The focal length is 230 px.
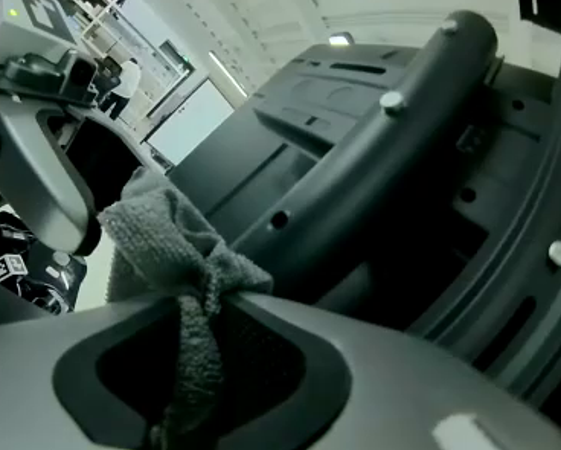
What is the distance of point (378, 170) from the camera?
0.384 feet

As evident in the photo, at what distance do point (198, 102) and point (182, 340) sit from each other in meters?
2.33

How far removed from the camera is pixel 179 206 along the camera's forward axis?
10.2cm

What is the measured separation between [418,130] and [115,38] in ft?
17.08

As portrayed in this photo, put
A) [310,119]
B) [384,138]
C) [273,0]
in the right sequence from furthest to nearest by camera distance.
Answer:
1. [273,0]
2. [310,119]
3. [384,138]

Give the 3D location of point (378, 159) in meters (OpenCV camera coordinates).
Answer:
(0.051, -0.031, 0.117)

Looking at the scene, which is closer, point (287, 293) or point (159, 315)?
point (159, 315)

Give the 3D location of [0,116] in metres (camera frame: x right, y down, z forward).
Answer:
(-0.113, -0.039, 0.042)

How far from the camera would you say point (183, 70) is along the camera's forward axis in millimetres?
3716

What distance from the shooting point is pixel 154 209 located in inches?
3.59

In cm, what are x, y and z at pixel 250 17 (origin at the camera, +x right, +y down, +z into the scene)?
(-22.2, -279.6, 237.3)

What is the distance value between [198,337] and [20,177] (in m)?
0.10

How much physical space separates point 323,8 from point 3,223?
2.72 m

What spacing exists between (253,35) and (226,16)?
0.53 metres

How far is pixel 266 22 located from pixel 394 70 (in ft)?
10.51

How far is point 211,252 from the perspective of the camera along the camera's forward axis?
4.23 inches

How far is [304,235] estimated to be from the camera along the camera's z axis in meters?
0.12

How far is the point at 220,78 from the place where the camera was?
4054 mm

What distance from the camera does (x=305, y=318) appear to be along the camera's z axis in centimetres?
8.5

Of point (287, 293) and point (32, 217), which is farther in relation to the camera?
point (287, 293)

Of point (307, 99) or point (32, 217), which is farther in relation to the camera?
point (307, 99)

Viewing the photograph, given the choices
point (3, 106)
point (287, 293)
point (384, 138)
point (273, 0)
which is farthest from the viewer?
point (273, 0)

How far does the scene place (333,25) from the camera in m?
1.75
